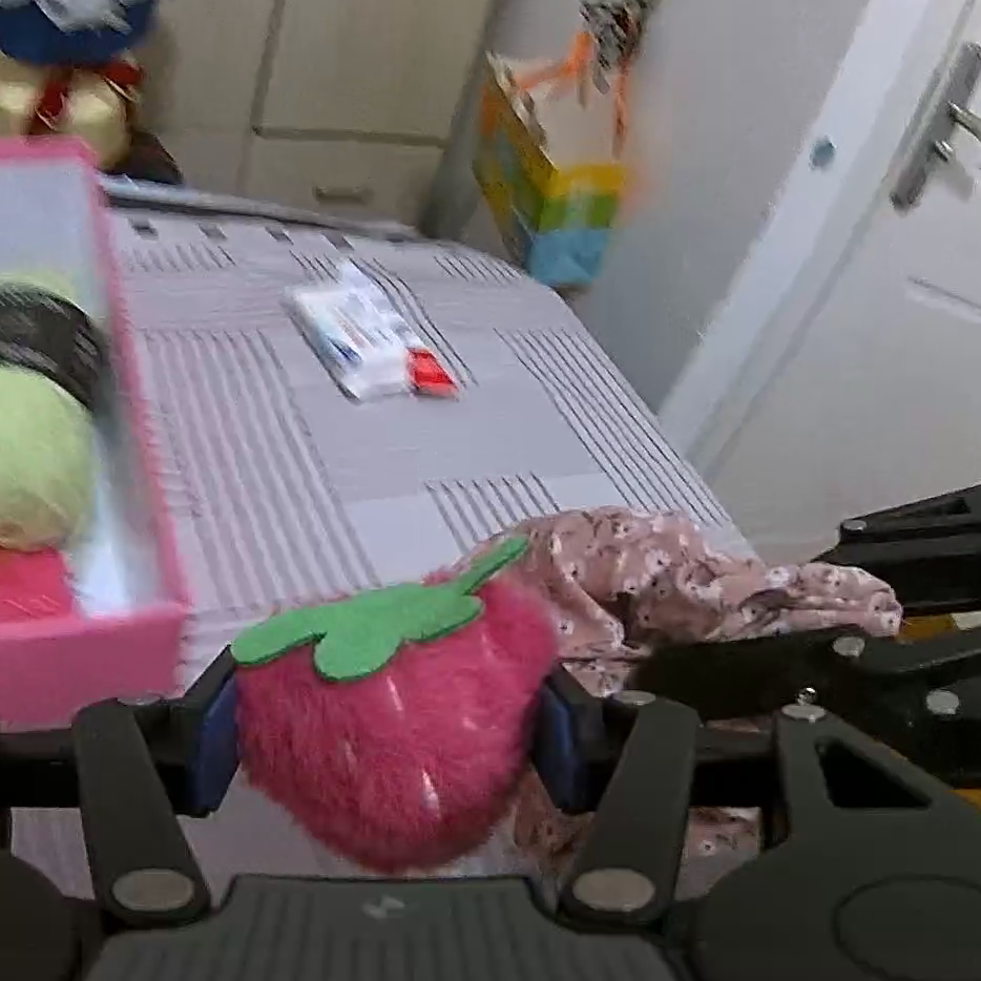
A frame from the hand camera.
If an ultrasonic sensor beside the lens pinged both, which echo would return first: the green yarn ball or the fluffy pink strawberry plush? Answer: the fluffy pink strawberry plush
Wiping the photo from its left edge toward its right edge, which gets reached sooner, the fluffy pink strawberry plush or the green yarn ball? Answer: the green yarn ball
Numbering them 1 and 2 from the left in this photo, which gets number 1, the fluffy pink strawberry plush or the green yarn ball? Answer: the green yarn ball
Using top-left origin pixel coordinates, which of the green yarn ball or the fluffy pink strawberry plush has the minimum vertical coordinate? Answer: the green yarn ball
